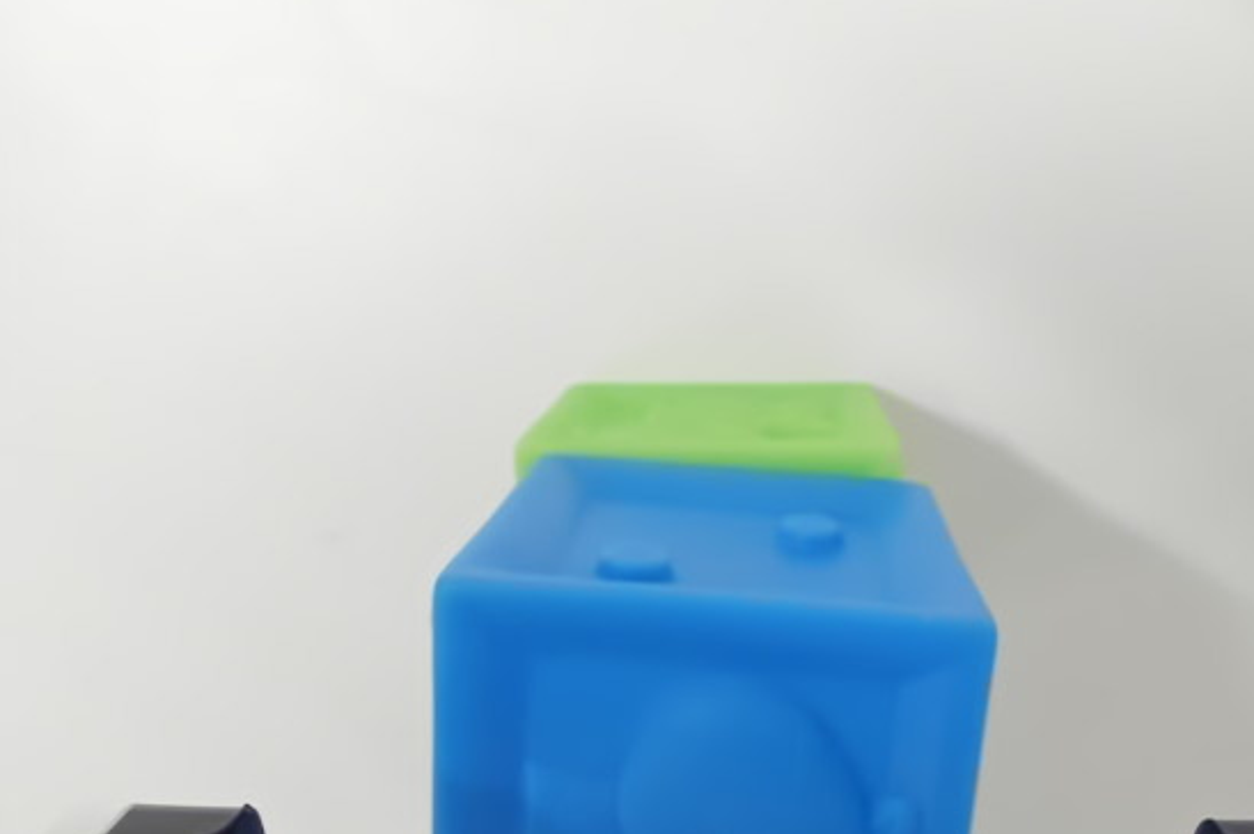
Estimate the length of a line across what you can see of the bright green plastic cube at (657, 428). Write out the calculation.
Real size ≈ 5.5 cm
Edges: (530, 428), (895, 430)
Size in the image = sqrt((895 - 530)^2 + (430 - 428)^2) = 365 px
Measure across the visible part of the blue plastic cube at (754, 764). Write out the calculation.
Real size ≈ 5.3 cm
Edges: (437, 743), (974, 780)
Size in the image = sqrt((974 - 437)^2 + (780 - 743)^2) = 538 px
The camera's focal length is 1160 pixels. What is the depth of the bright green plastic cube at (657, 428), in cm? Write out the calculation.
Distance = focal length * real size / size in the image = 1160 * 5.5 / 365 = 17.5 cm
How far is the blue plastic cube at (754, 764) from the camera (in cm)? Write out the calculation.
Distance = focal length * real size / size in the image = 1160 * 5.3 / 538 = 11.4 cm
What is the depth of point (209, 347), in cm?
20.3
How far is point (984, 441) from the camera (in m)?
0.207
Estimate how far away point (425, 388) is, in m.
0.205
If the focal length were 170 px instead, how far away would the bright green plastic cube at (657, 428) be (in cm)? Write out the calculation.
Distance = focal length * real size / size in the image = 170 * 5.5 / 365 = 2.6 cm
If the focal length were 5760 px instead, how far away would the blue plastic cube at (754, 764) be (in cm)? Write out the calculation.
Distance = focal length * real size / size in the image = 5760 * 5.3 / 538 = 56.7 cm
